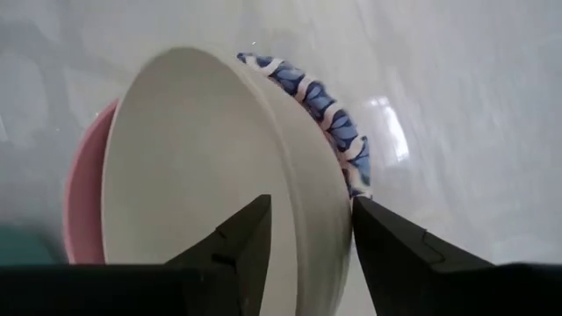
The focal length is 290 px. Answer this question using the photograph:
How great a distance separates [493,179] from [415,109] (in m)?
0.082

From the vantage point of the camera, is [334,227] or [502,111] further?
[502,111]

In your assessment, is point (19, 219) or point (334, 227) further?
point (19, 219)

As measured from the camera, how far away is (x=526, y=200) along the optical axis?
0.219m

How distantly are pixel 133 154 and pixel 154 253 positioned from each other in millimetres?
55

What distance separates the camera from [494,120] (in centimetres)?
22.2

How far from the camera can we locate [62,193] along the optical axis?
1.033ft

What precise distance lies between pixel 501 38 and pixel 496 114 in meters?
0.059

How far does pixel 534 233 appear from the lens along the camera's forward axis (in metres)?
0.219

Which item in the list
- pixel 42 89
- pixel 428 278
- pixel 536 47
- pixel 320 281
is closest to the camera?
pixel 428 278

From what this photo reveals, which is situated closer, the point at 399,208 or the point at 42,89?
the point at 399,208

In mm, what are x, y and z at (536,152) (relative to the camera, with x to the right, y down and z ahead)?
(197, -6, 216)

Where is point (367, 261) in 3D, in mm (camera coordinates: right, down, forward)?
(27, 32, 89)

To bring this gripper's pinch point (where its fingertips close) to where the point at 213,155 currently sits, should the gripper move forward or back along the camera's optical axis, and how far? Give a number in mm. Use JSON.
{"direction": "forward", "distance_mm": 45}

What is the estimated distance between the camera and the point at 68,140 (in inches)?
12.24

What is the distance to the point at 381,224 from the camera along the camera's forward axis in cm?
7.9

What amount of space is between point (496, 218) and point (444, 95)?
0.107 meters

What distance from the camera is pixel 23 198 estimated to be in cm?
32.8

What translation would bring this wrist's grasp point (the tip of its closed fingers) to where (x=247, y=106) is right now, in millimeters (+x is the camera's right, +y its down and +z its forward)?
(-27, -44, 25)

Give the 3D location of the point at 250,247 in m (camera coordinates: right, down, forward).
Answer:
(-0.008, 0.021, 0.068)

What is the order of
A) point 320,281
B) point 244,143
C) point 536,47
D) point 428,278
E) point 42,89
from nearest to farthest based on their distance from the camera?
1. point 428,278
2. point 320,281
3. point 244,143
4. point 536,47
5. point 42,89

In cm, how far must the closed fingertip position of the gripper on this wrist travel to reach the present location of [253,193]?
5.0

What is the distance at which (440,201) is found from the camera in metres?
0.232

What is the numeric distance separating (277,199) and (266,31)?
0.589 ft

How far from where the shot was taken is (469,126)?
226mm

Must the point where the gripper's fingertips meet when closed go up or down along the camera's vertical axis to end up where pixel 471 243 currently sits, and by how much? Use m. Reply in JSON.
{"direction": "down", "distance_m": 0.050}

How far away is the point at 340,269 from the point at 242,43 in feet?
0.753
